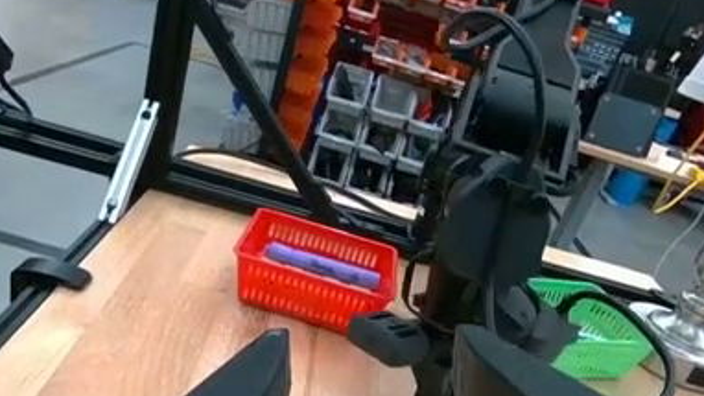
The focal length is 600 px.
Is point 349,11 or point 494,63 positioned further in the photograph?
point 349,11

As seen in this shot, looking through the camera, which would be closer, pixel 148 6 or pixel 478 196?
pixel 478 196

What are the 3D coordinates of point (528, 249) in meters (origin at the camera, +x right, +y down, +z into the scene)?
(0.104, 0.032, 0.363)

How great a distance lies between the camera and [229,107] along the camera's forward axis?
3541mm

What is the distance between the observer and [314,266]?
23.73 inches

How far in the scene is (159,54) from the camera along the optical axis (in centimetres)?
65.3

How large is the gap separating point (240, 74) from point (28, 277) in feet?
1.029

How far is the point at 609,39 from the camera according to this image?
2363 mm

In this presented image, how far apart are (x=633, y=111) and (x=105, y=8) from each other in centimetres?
434.0

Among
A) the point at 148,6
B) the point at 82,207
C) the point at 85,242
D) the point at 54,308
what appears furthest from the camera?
the point at 148,6

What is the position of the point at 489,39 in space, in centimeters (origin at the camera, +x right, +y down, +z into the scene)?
(9.3, -10.8, 42.6)

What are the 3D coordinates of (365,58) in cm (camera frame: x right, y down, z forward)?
(5.0, -56.7, 249.6)

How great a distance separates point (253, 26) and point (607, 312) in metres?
2.348

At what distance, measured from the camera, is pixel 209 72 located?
400.9 centimetres

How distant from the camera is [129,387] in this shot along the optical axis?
40.8 centimetres

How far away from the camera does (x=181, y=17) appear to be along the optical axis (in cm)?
64.1

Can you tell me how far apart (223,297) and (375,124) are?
1966 millimetres

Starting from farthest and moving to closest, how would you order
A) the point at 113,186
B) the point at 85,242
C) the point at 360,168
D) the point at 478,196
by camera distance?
the point at 360,168
the point at 113,186
the point at 85,242
the point at 478,196

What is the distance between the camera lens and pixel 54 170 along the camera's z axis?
8.164 ft

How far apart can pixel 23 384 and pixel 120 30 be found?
474.0 centimetres

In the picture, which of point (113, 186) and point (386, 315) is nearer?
point (386, 315)

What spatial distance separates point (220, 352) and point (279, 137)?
0.297m

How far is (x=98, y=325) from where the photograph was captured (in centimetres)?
46.0
